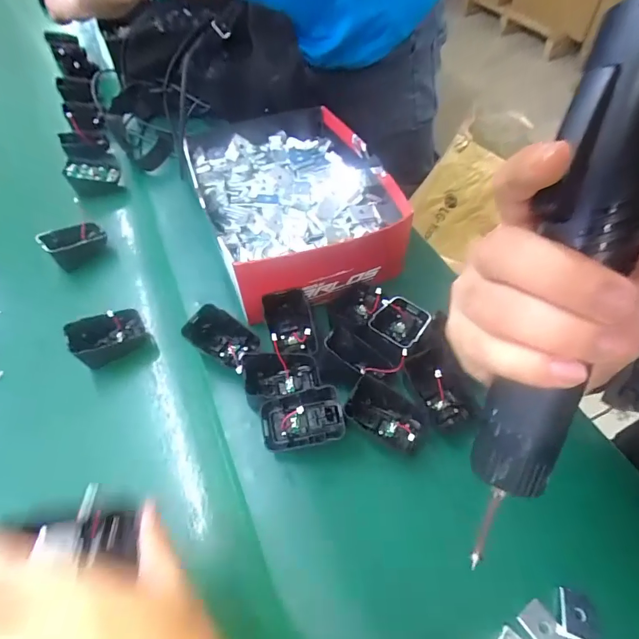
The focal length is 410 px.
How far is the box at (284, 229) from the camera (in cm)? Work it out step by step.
Edge pixels: (267, 116), (332, 299)
True size ≈ 22.9 cm
Size in pixels = √((332 − 267)² + (299 − 116)²) = 194 px
Distance from the camera = focal length × true size ÷ size in pixels = 410 × 22.9 ÷ 194 = 48.4 cm
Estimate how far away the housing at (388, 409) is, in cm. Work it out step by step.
Edge pixels: (351, 392), (421, 440)
True size ≈ 7.3 cm
Size in pixels = √((421 − 351)² + (440 − 392)²) = 85 px
Distance from the camera = focal length × true size ÷ size in pixels = 410 × 7.3 ÷ 85 = 35.2 cm
